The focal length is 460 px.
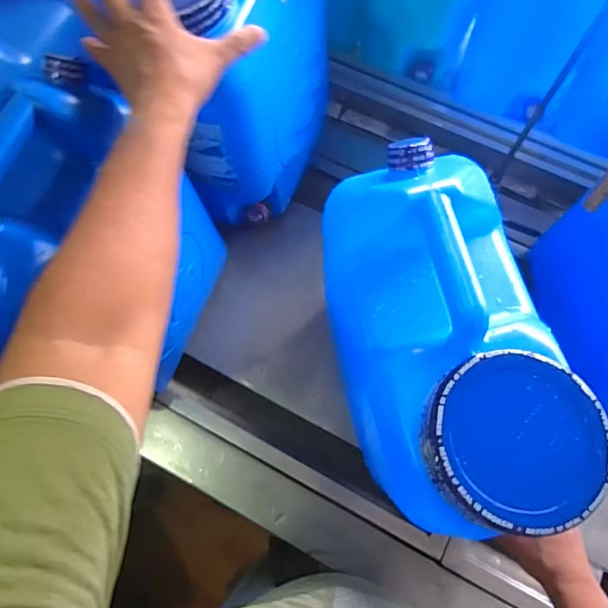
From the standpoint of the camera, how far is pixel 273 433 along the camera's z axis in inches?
29.15

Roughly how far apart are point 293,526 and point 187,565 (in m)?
0.76

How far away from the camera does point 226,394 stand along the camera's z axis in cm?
77.7

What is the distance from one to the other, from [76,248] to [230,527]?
1.19 m

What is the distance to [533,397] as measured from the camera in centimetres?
31.2

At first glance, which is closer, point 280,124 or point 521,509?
point 521,509

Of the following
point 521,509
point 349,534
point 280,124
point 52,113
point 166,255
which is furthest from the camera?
point 349,534

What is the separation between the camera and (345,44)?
34.96 inches

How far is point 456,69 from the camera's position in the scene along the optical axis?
83.6cm

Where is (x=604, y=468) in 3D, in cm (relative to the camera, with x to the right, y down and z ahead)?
(19.1, 10.4, 29.1)

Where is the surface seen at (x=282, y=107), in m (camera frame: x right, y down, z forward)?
(-0.028, -0.255, 0.589)

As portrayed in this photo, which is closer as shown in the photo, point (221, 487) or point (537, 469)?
point (537, 469)

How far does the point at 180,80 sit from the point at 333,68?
0.63m

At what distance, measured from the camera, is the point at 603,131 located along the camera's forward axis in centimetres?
71.0

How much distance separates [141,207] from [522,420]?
30.8 centimetres

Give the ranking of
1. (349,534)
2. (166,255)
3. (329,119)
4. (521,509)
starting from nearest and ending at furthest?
1. (521,509)
2. (166,255)
3. (349,534)
4. (329,119)

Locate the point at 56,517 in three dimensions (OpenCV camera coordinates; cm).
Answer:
(-11.0, 9.4, 21.2)

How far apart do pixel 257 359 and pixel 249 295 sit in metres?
0.12

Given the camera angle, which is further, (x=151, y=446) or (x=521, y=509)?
(x=151, y=446)

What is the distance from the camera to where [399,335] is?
39.2cm

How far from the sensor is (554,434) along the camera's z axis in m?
0.30

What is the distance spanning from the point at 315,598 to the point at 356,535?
12.64 inches

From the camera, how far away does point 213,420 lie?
0.75 meters
